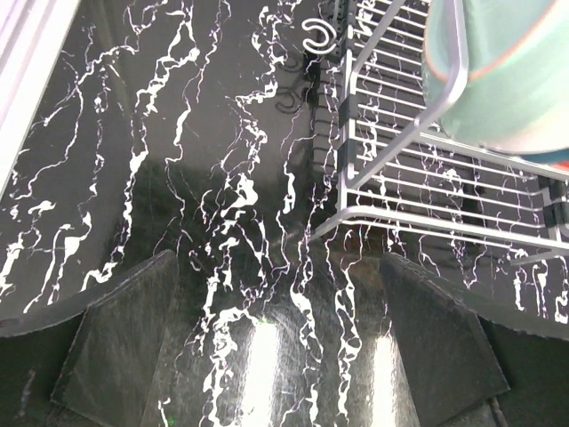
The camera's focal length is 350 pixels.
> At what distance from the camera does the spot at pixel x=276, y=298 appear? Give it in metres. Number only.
0.384
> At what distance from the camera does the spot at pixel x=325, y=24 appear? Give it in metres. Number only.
0.426
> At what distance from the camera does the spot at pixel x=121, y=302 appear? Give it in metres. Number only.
0.097
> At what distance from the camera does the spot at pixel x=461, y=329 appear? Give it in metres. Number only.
0.083
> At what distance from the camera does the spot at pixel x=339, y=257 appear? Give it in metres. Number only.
0.418
